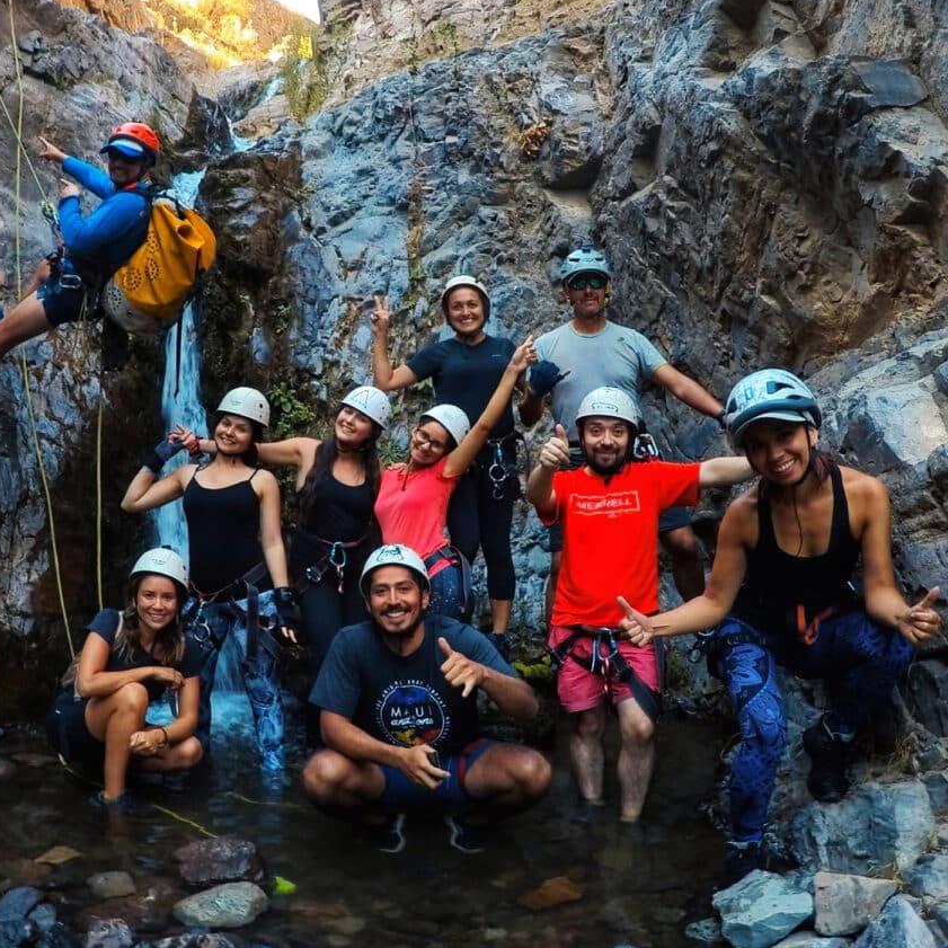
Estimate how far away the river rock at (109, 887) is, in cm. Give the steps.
Edge pixels: (88, 887), (134, 881)
Physical span ≈ 20.7 cm
Span in the image = √((134 − 88)² + (887 − 881)²) = 46 px
Focal length ≈ 1090 px
Depth = focal length × physical span ÷ span in the image = 1090 × 20.7 ÷ 46 = 490.5 cm
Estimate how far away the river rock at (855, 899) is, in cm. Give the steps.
Edge pixels: (813, 890), (897, 890)
Physical span ≈ 33.5 cm
Span in the image = 897 − 813 = 84 px
Depth = focal length × physical span ÷ span in the image = 1090 × 33.5 ÷ 84 = 434.7 cm
